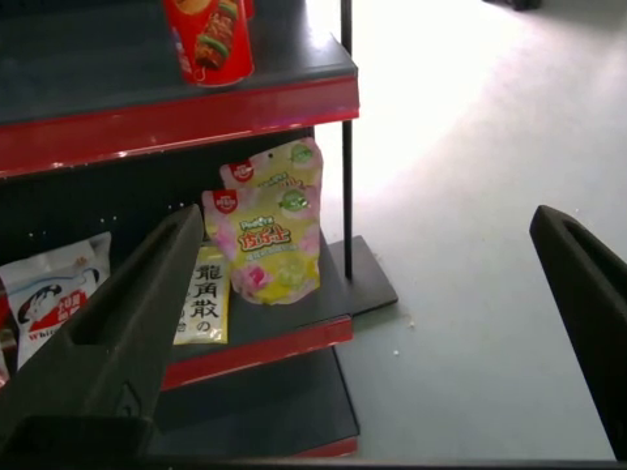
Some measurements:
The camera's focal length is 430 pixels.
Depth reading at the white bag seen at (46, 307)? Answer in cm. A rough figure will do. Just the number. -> 70
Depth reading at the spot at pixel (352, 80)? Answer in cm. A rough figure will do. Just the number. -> 40
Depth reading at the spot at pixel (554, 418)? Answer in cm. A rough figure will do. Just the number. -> 114
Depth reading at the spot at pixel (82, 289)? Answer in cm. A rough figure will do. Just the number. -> 71
